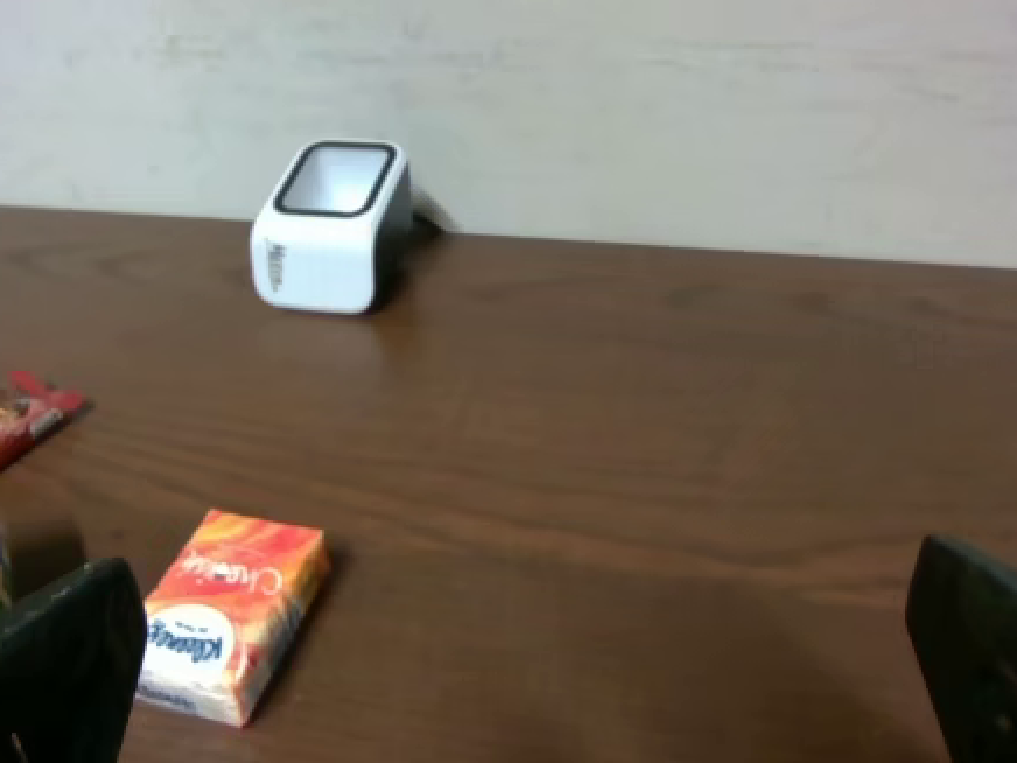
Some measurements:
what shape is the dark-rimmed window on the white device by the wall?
It's roughly a square with rounded corners.
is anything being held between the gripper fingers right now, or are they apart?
The fingers are apart with nothing held between them.
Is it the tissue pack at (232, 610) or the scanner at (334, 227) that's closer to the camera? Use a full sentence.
In the depth comparison of the tissue pack at (232, 610) and the scanner at (334, 227), the closer one is the tissue pack.
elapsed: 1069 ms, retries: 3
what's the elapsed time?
1069 ms
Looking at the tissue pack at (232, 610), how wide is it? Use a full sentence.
The real-world width of the tissue pack at (232, 610) is close to 2.1 inches.
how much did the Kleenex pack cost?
can't tell from the photo
